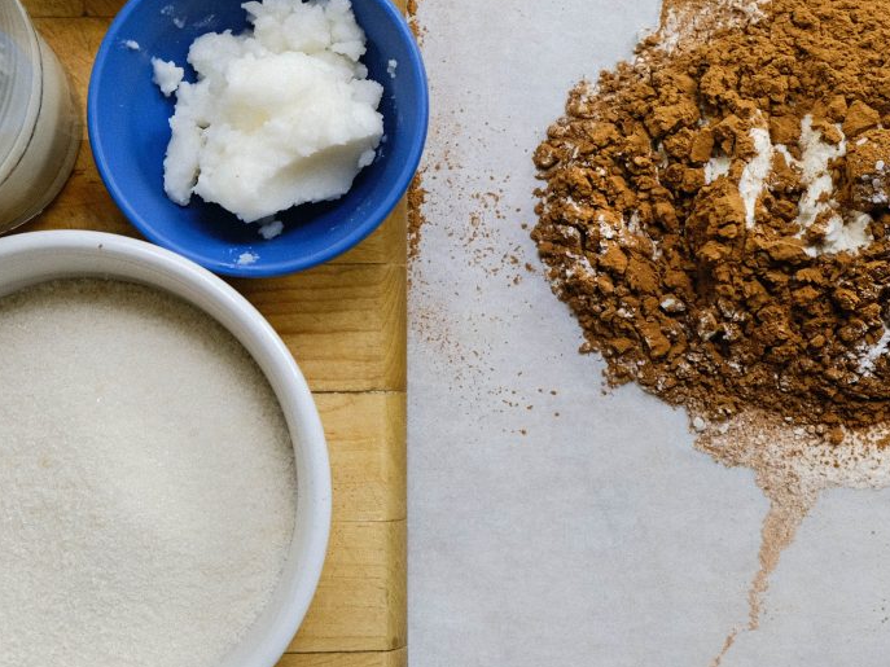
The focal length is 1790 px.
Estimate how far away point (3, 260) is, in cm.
46.7
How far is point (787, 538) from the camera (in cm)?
53.6
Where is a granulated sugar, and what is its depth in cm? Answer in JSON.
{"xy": [84, 494], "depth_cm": 46.2}
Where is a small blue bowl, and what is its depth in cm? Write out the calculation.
Position in the image: (150, 110)
Edges: (100, 47), (413, 171)
Size in the image = sqrt((413 - 100)**2 + (171 - 47)**2) = 337 px
Physical size ~ 9.4 cm
Depth = focal length * physical size / size in the image = 1790 * 9.4 / 337 = 49.9 cm
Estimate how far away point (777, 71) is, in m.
0.519
